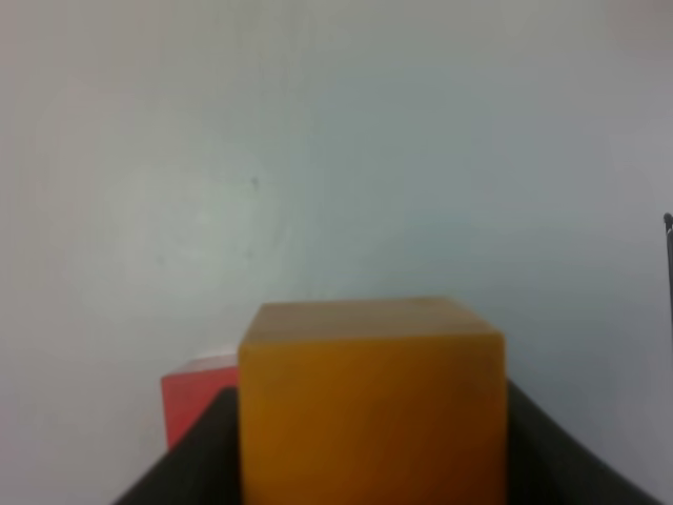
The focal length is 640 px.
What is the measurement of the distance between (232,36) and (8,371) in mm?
136

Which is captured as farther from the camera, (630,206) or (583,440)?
(630,206)

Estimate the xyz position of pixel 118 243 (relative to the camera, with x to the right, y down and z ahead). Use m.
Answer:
(-0.075, -0.003, 0.218)

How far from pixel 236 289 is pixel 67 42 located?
102mm

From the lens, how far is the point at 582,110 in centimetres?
22.8

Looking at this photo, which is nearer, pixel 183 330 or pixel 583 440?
pixel 583 440

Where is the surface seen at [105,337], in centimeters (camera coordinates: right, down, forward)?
(-7.8, 2.8, 21.7)

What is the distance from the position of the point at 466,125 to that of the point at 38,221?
0.492 ft

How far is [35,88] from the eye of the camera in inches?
8.61

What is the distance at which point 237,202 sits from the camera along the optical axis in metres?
0.22

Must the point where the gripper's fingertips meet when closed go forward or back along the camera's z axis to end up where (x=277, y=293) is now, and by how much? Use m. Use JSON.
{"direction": "forward", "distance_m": 0.101}

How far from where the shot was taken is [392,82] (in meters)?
0.23

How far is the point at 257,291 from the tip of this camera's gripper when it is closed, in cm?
10.6

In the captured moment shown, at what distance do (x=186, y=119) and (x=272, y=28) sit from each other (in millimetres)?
44

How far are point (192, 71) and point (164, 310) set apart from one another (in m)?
0.08

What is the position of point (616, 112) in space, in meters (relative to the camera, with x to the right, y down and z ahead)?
(0.098, -0.050, 0.229)

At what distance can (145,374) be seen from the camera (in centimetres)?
21.7

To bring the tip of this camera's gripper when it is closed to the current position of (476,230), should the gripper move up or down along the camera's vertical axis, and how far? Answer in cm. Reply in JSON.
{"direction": "up", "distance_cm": 3.8}

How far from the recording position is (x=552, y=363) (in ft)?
0.74

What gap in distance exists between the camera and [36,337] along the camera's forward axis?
0.707 feet

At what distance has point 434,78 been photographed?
0.23 meters

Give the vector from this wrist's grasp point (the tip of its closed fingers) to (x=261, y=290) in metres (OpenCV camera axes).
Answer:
(-0.029, -0.017, 0.100)

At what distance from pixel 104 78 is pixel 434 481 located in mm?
176

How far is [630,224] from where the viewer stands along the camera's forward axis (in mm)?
227
